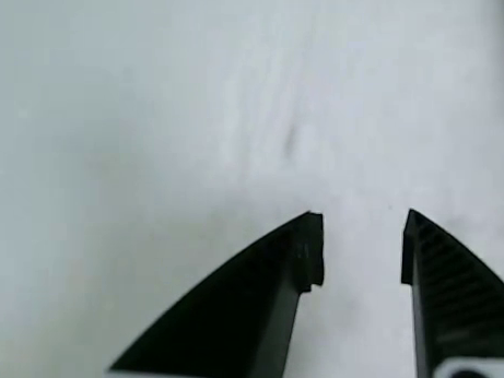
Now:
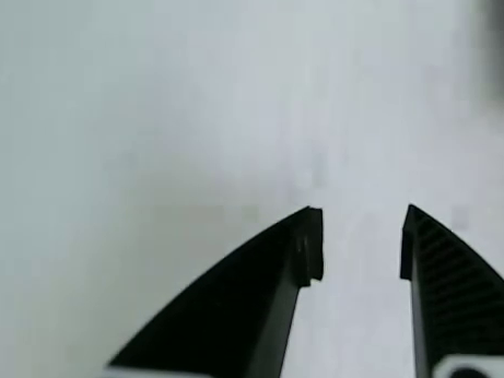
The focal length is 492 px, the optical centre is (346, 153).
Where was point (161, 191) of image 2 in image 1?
[80, 138]
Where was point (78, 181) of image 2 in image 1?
out of view
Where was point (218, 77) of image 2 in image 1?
[184, 22]
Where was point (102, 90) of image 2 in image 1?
[43, 12]
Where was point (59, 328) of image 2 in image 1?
out of view
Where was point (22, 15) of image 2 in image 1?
out of view
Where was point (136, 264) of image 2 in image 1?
[24, 221]
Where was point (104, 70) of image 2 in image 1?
out of view
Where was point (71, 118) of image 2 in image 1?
out of view
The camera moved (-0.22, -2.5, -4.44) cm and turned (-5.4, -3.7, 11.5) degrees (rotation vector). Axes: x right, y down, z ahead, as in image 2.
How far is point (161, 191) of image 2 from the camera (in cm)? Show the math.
Match in image 1: (80, 138)
Lens distortion: small
Without the rotation = (80, 138) rotated by (5.4, 3.7, -11.5) degrees = (117, 142)
Shift in y = 142 - 191 = -49 px
Pixels from centre = 142 - 153 = -11 px
Depth = (focal length * move down - pixels from centre * move ahead) / shift = (492 * (-2.5) - (-11) * (-4.44)) / (-49) = (-1230 - 48.84) / (-49) = -1278.84 / (-49) = 26.1 cm
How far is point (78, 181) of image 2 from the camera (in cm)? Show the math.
Match in image 1: out of view, so can't triangulate
Estimated depth ~ 27.4 cm
